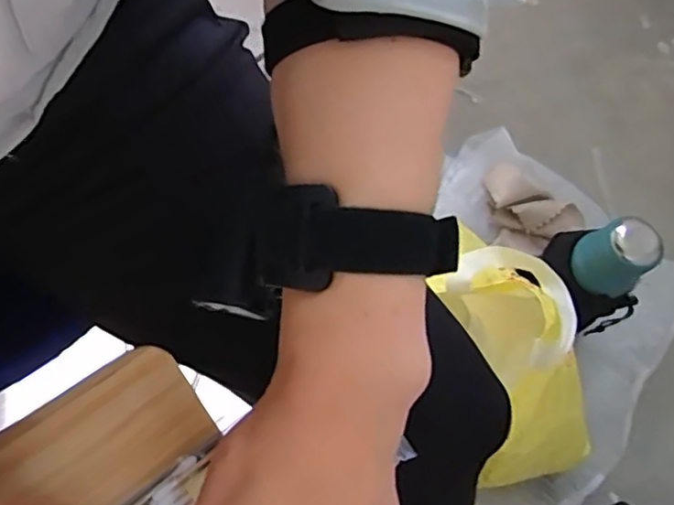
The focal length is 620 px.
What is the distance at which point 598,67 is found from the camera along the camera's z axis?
1123mm

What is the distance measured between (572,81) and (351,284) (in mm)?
1070

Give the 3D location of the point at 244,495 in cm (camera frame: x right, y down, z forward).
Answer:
(-3.1, 8.1, 20.8)

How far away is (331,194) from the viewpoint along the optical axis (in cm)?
20.8

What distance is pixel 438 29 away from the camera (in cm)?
21.0

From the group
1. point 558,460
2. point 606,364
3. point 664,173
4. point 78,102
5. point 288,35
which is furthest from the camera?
point 664,173

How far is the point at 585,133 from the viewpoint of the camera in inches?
44.09

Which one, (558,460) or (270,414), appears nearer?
(270,414)

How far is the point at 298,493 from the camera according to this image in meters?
0.20

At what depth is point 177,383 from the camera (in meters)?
0.29

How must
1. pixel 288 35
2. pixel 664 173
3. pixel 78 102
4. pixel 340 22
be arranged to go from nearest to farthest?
pixel 340 22
pixel 288 35
pixel 78 102
pixel 664 173

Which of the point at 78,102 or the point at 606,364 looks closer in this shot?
the point at 78,102

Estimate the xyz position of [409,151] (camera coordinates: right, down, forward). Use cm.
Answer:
(2.5, -3.5, 21.6)

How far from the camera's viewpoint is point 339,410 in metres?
0.21

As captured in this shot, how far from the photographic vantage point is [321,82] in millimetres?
208

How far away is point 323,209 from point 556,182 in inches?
32.07

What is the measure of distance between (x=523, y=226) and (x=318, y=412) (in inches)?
30.11

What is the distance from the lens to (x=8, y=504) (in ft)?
0.78

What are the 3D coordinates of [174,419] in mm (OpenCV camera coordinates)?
(-74, 76, 284)

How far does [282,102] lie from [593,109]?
1036 millimetres

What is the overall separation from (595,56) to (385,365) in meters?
1.11

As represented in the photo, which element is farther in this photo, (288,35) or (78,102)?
(78,102)

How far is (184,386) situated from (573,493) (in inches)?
26.40
